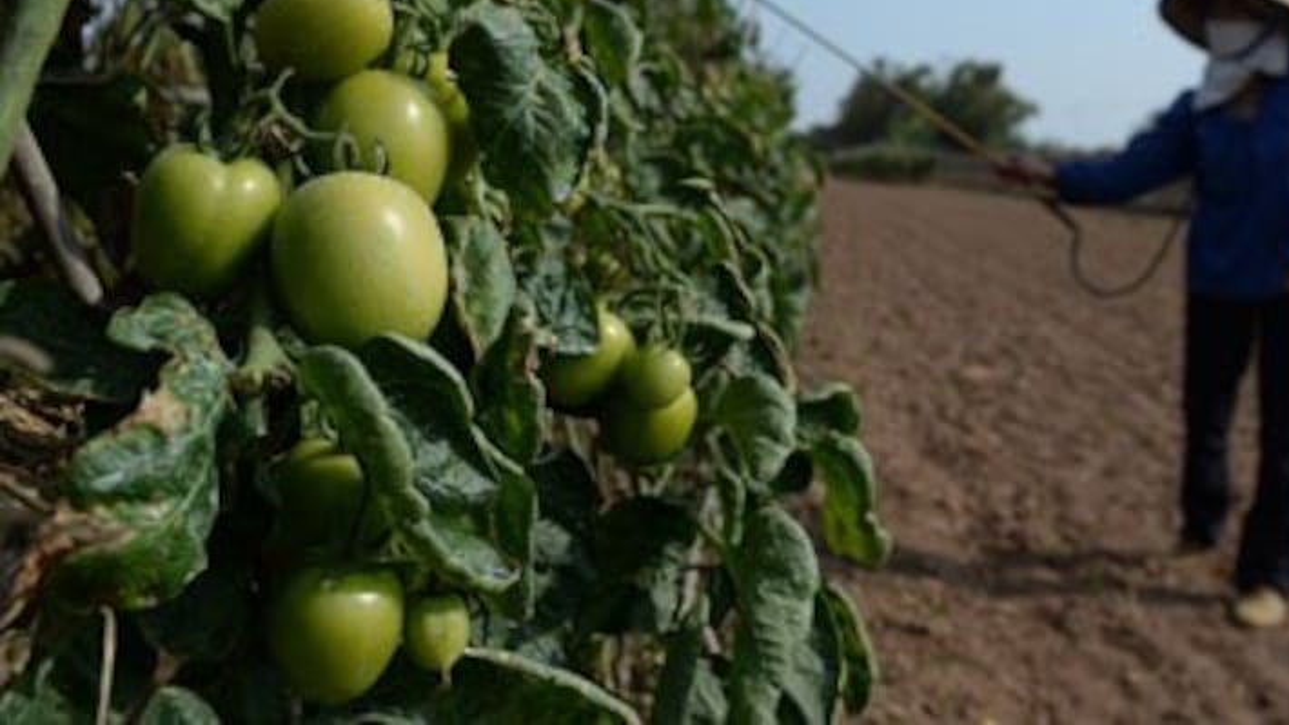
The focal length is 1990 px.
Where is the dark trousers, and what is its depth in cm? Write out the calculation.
Location: (1279, 424)
Endpoints: (1246, 587), (1264, 300)
Size in the image = √((1264 − 1246)² + (587 − 300)²) = 288 px
True size ≈ 68.5 cm
Depth = focal length × true size / size in the image = 1990 × 68.5 / 288 = 473.3 cm
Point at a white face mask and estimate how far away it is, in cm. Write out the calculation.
Location: (1239, 57)
Endpoints: (1195, 93), (1284, 28)
Size in the image = √((1284 − 1195)² + (93 − 28)²) = 110 px
True size ≈ 26.7 cm
Depth = focal length × true size / size in the image = 1990 × 26.7 / 110 = 483.0 cm
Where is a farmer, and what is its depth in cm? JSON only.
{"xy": [1251, 248], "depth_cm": 473.1}
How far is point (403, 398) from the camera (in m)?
2.23
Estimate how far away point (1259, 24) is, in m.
4.81
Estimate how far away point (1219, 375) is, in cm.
492.7
